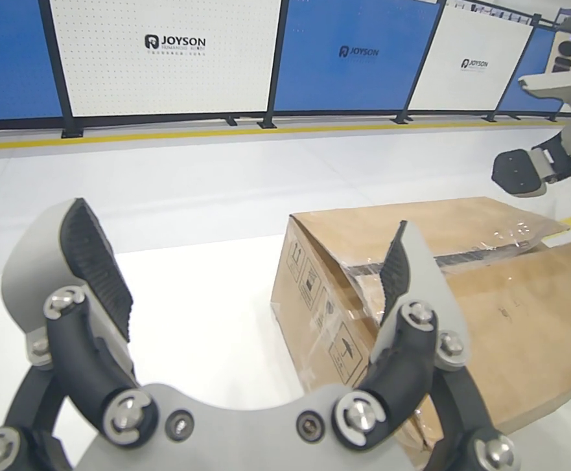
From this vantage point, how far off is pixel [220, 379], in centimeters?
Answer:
Pixel [220, 379] lies at roughly 36.7 centimeters from the camera.
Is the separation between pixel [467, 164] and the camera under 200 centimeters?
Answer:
No.
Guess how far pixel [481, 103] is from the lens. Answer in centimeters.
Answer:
The range from the camera to pixel [481, 103] is 355.0 centimeters.
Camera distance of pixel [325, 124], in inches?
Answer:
Measured from the camera, pixel [325, 124] is 112.1 inches away.
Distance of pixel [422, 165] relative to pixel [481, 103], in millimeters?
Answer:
The segment joining pixel [481, 103] and pixel [422, 165] has a length of 1812 millimeters.
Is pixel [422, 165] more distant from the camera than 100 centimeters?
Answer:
Yes.
